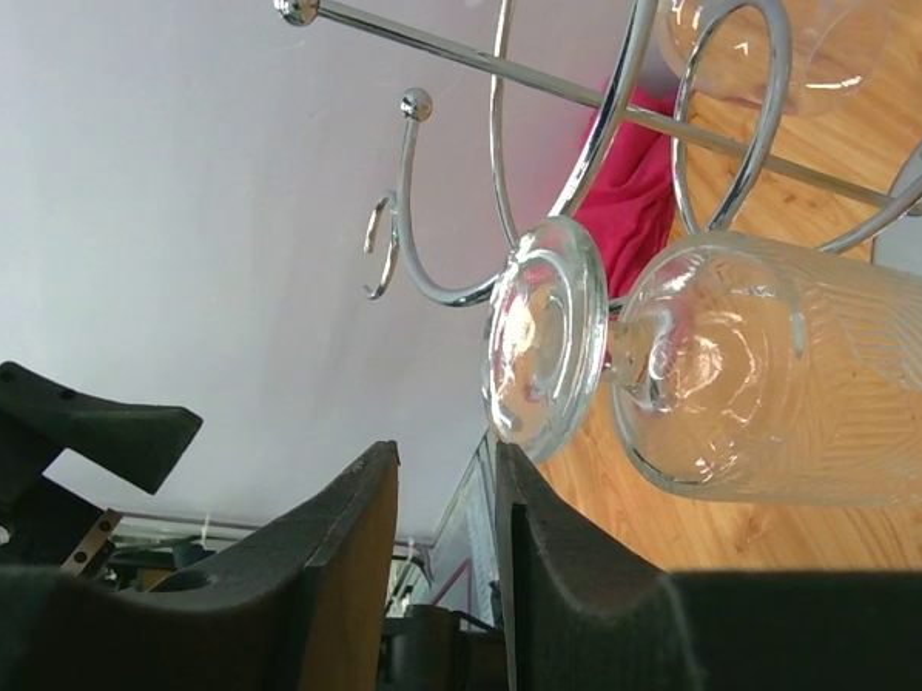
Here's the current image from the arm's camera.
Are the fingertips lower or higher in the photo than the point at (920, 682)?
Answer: Higher
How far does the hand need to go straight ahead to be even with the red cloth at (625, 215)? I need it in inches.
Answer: ~14.5 inches
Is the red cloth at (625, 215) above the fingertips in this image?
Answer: Yes
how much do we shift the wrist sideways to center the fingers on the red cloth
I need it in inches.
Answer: Right: 5.2 inches
